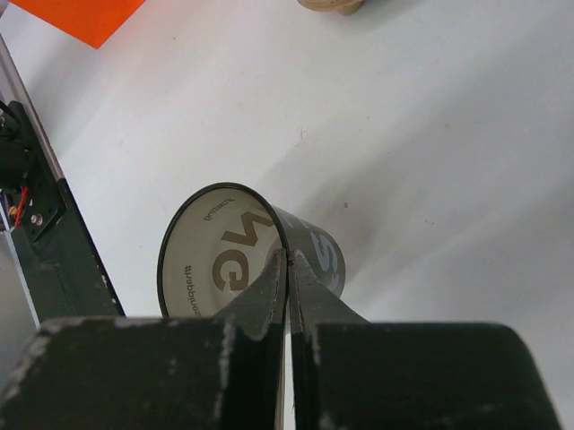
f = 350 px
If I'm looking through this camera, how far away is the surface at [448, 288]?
0.23m

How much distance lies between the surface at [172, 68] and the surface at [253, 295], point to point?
0.33m

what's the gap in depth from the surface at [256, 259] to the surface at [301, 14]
0.06m

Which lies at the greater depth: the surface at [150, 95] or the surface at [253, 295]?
the surface at [150, 95]

